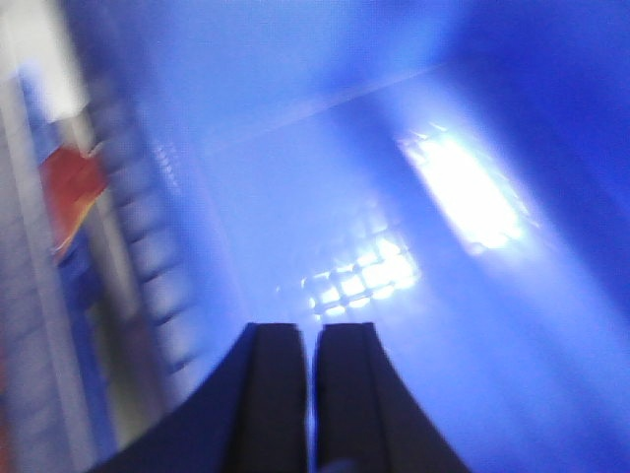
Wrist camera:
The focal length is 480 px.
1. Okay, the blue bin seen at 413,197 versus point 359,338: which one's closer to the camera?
Point 359,338 sits closer.
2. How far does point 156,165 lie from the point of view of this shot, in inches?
The depth is 10.0 inches.
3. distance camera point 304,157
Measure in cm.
Its depth is about 38.5 centimetres.
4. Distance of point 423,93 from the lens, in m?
It's roughly 0.426 metres from the lens.
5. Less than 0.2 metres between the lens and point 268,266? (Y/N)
N.
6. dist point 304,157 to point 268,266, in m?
Close to 0.097 metres.
